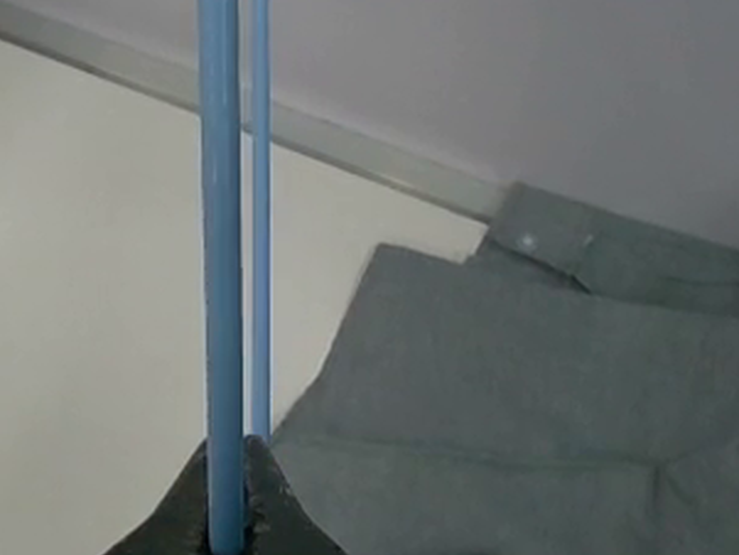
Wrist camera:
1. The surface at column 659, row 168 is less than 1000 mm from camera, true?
yes
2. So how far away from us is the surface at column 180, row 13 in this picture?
554 mm
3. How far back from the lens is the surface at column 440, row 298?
526 mm
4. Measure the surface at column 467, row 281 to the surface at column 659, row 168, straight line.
115 mm
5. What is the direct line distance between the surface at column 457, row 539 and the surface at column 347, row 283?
148 mm
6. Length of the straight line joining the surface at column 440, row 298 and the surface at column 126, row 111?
215 mm
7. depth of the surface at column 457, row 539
469 mm
